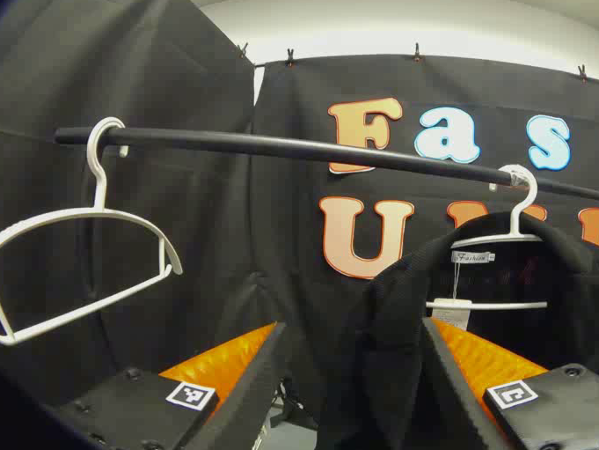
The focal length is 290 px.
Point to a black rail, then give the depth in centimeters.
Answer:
[320, 151], 25.6 centimeters

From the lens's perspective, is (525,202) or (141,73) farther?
(141,73)

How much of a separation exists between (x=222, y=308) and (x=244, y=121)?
892 mm

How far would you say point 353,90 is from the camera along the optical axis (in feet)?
3.446

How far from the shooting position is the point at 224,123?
3.423ft

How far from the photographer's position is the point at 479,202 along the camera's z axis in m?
0.803

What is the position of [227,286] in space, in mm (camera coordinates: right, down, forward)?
(-280, 266, 1029)

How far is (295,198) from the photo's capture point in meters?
1.109

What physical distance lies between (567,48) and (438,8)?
105.0cm

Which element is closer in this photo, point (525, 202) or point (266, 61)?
point (525, 202)

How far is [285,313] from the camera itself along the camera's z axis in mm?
1132

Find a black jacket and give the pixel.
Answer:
[496,316]

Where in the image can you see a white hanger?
(518, 215)

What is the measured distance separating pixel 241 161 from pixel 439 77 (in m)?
0.916

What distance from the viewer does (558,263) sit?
0.203 meters

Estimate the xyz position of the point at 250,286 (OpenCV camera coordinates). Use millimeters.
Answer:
(-205, 281, 1103)

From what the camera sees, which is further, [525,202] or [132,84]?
[132,84]

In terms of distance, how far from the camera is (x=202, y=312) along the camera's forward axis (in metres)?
0.881

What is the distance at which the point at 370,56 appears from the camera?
3.401 ft

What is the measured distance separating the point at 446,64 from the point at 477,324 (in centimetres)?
116.7
